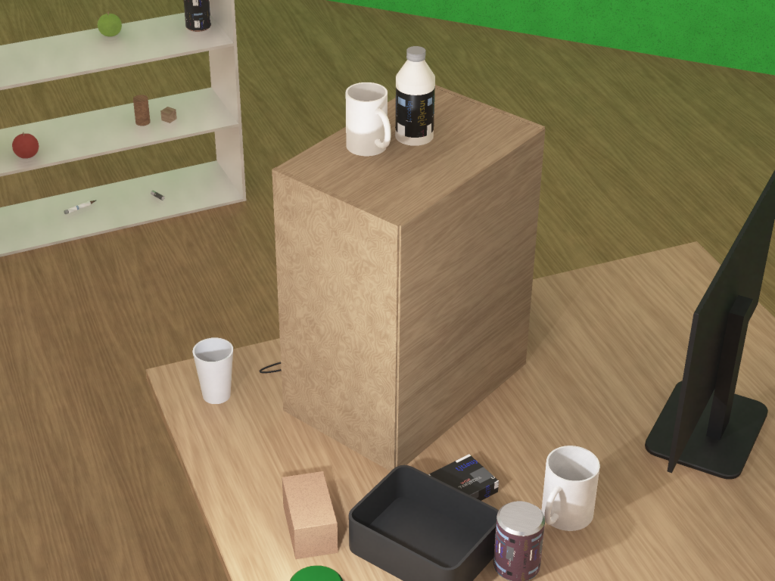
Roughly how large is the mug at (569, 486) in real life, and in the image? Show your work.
True span: about 13.6 cm
Opposite edges: (564, 529), (575, 446)
Span in the image = sqrt((575 - 564)^2 + (529 - 446)^2) = 84 px
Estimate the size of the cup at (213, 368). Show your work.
True span: about 11.7 cm
Opposite edges: (213, 338), (213, 403)
Span in the image = 403 - 338 = 65 px
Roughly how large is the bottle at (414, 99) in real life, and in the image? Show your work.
True span: about 16.3 cm
Opposite edges: (414, 145), (416, 46)
Span in the image = sqrt((416 - 414)^2 + (145 - 46)^2) = 99 px
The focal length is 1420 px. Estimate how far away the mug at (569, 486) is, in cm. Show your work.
Distance from the camera = focal length * true span / span in the image = 1420 * 13.6 / 84 = 229.9 cm
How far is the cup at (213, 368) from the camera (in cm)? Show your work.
Distance from the camera = focal length * true span / span in the image = 1420 * 11.7 / 65 = 255.6 cm
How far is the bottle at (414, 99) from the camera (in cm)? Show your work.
Distance from the camera = focal length * true span / span in the image = 1420 * 16.3 / 99 = 233.8 cm
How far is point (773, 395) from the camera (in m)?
2.59
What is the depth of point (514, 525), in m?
2.17
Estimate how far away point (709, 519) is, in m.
2.33
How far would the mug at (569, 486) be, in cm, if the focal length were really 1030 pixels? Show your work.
Distance from the camera = focal length * true span / span in the image = 1030 * 13.6 / 84 = 166.8 cm
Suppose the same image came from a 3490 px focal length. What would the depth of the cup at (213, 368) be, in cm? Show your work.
Distance from the camera = focal length * true span / span in the image = 3490 * 11.7 / 65 = 628.2 cm
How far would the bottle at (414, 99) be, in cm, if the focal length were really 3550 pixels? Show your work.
Distance from the camera = focal length * true span / span in the image = 3550 * 16.3 / 99 = 584.5 cm
